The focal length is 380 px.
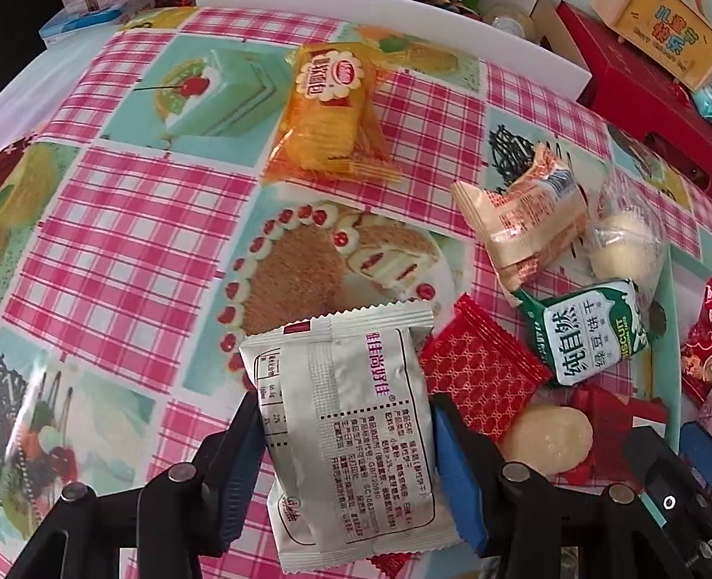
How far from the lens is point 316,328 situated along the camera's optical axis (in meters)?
0.12

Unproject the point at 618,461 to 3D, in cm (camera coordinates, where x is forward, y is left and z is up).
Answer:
(13.5, -12.9, -8.2)

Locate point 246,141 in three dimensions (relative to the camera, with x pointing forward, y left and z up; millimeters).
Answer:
(202, 64, 88)

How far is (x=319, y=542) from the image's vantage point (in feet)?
0.32

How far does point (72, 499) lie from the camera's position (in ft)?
0.19

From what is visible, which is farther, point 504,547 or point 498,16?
point 498,16

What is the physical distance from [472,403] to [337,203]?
0.12m

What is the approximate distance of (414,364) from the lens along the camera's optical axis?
0.362 ft

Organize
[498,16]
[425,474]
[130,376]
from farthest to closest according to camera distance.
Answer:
[498,16], [130,376], [425,474]

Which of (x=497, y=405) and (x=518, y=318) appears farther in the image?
(x=518, y=318)

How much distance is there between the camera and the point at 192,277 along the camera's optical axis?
16.6cm

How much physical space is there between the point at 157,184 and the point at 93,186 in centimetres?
4.6

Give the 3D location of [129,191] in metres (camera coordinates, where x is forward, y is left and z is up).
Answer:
(0.178, 0.127, 0.056)

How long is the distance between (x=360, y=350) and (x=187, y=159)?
6.23 inches

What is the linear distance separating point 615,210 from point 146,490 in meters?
0.26

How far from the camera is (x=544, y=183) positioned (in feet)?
0.58

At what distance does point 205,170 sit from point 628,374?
0.916 feet

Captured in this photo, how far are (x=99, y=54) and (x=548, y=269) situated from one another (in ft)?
1.24

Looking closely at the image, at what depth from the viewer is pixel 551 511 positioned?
2.37 inches

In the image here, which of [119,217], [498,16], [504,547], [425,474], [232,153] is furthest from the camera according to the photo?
[498,16]

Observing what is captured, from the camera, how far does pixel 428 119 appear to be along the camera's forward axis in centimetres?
22.8

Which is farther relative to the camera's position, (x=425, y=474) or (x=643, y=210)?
(x=643, y=210)

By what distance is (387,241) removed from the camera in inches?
7.48
